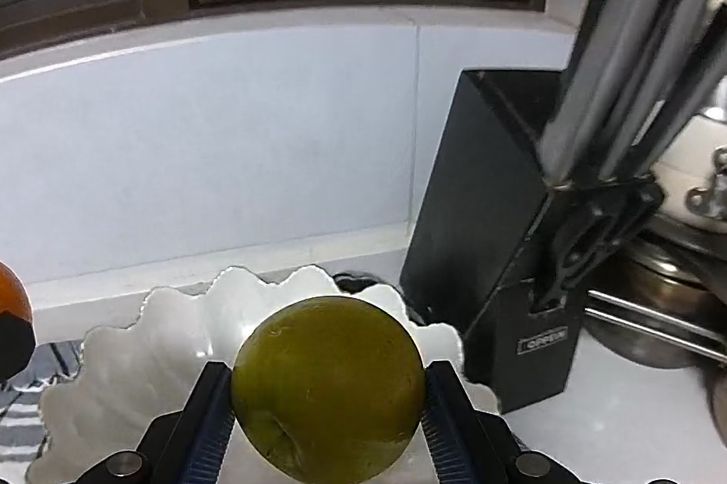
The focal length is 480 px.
Is the green fruit at pixel (330,373) too wide to go between the gripper's fingers at their full opening of 8 cm? Reply YES or NO.
NO
Reply with right or left: which side of the black knife block at pixel (478,267) is the green fruit at pixel (330,373) on in the image?
left
The green fruit at pixel (330,373) stays put while the black knife block at pixel (478,267) is moved to it. Is that move closer to the camera or farther from the camera?
closer
Measured from the green fruit at pixel (330,373), is the black knife block at pixel (478,267) up or down in the camera frame?
up
